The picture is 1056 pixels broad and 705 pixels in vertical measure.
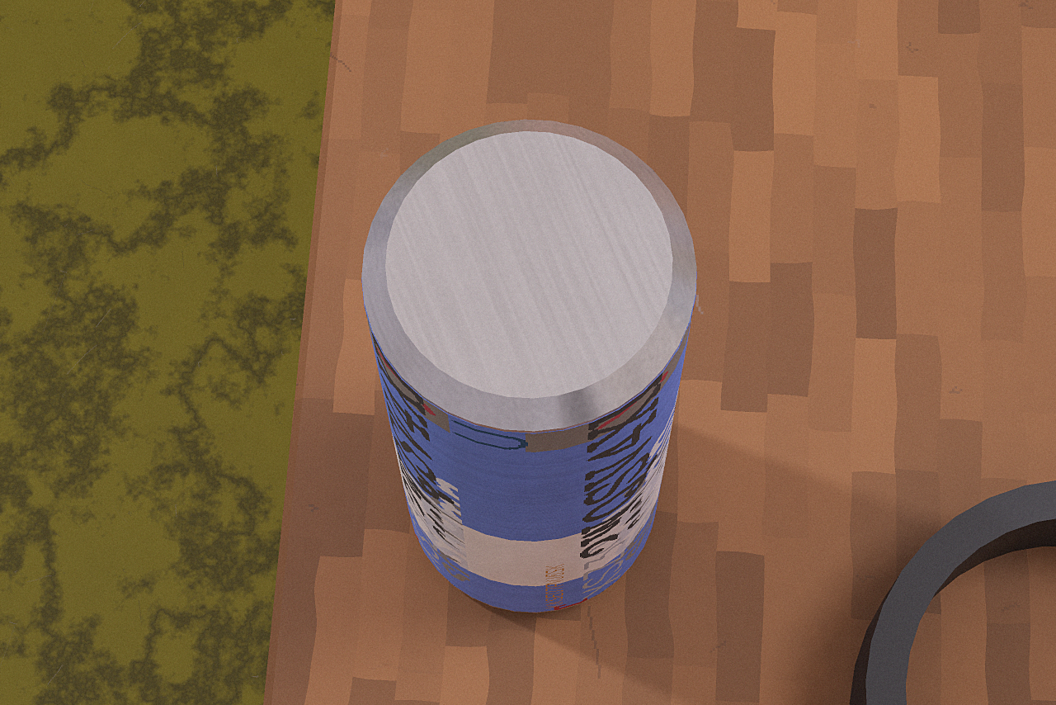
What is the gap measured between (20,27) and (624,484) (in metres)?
1.008

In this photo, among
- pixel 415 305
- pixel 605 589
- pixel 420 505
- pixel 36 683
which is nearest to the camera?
pixel 415 305

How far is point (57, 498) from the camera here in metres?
1.214

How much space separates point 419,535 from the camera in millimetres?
447

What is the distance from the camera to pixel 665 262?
1.114 ft

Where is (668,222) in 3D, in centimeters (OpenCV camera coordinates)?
(2.2, -2.0, 34.2)

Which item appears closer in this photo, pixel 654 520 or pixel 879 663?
pixel 879 663

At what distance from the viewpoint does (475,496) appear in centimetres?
37.6

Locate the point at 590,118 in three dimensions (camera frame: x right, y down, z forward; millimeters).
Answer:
(14, -53, 496)

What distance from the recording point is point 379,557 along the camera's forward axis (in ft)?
1.514

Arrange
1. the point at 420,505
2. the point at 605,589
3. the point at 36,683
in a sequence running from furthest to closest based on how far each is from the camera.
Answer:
1. the point at 36,683
2. the point at 605,589
3. the point at 420,505

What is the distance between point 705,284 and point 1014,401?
7.2 centimetres

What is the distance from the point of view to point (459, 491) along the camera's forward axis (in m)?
0.377

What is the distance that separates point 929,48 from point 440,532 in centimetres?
17.3

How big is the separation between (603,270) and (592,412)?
23mm

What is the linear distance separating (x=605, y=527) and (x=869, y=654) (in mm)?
66

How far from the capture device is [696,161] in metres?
0.492

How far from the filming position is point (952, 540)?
0.437 meters

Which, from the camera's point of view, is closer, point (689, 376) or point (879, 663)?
point (879, 663)

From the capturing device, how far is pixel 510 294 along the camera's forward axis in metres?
0.338

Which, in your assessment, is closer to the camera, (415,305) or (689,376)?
(415,305)

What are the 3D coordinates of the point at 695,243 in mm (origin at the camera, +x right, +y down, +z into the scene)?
(38, -24, 485)

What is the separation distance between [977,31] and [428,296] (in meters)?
0.214
